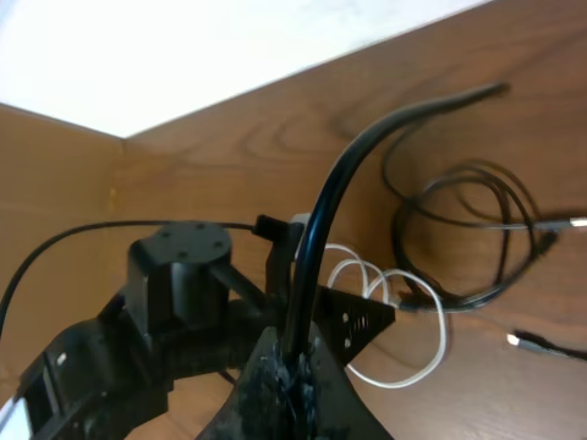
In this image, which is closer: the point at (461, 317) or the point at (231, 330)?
the point at (231, 330)
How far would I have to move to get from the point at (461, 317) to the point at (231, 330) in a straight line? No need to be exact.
9 in
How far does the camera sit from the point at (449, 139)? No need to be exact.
17 in
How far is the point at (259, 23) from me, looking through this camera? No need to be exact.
20 in
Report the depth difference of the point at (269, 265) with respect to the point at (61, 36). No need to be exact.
-9 in
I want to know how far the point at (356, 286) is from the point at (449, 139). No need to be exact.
8 in
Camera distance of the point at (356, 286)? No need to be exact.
19 in
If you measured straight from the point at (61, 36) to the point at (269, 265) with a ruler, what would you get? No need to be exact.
20 in
